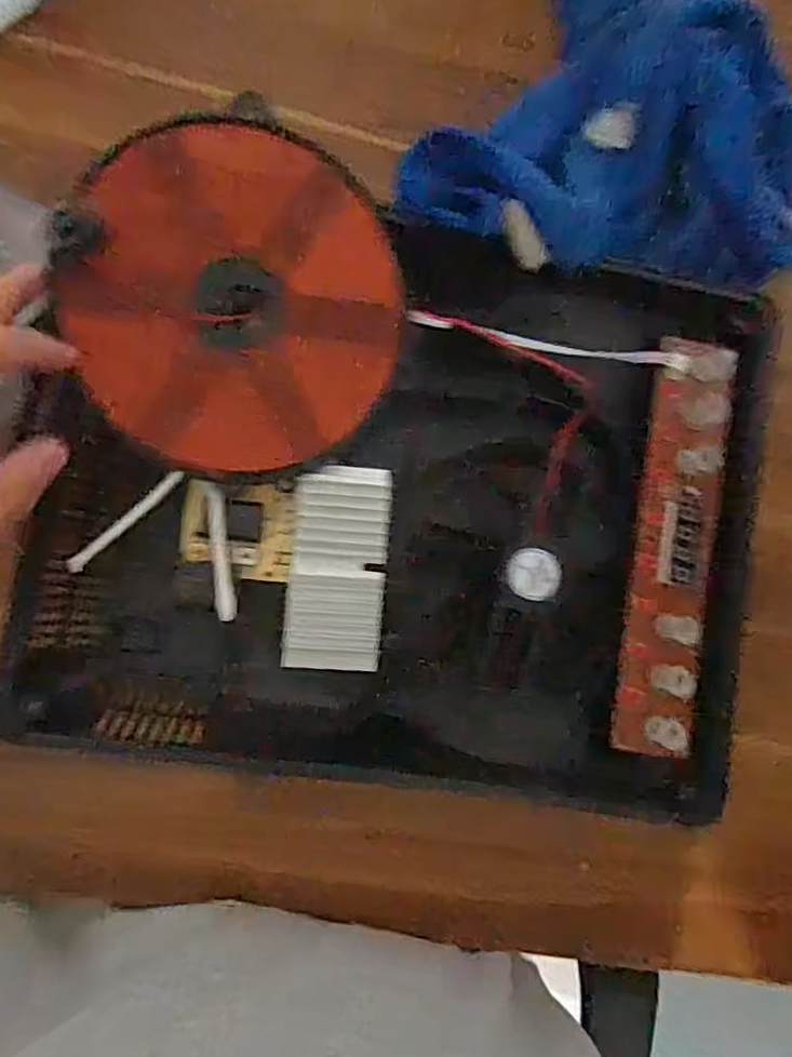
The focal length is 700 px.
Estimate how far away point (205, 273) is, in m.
0.32
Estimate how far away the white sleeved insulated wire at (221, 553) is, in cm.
31.7
